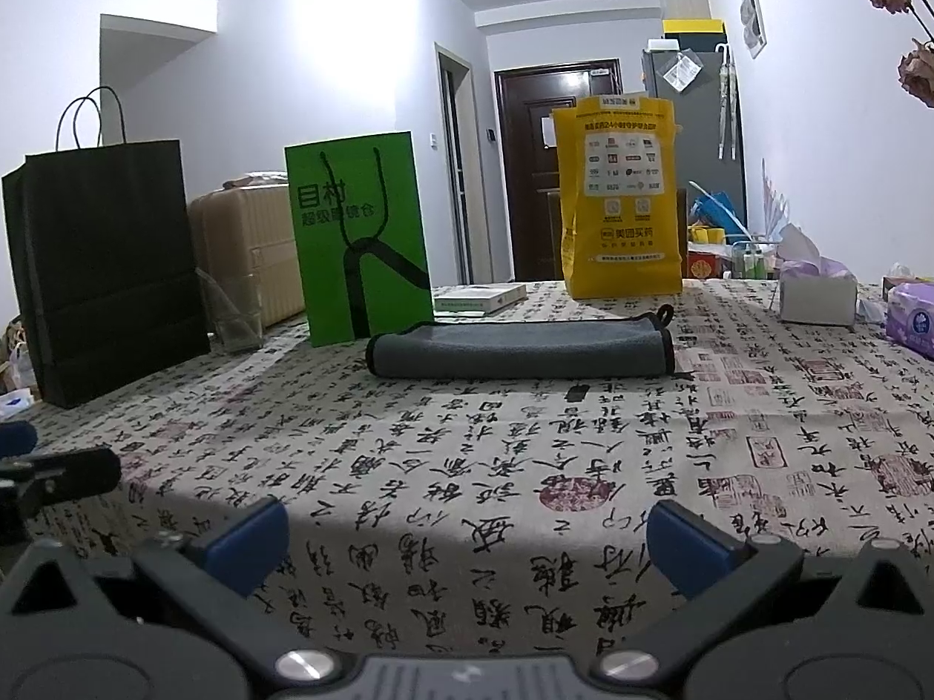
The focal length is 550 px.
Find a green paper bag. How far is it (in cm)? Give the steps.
Position in the image: (354, 188)
Endpoints: (297, 246), (422, 230)
Size in the image = √((422 − 297)² + (246 − 230)²) = 126 px
Actual size ≈ 16.7 cm
Depth = focal length × actual size / size in the image = 550 × 16.7 / 126 = 72.9 cm
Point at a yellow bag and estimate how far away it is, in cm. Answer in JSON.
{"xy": [618, 199], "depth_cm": 75.6}
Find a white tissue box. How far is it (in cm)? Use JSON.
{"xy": [811, 299], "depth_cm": 57.5}
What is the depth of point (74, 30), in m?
2.00
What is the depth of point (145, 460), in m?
0.40
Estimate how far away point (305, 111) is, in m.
3.07
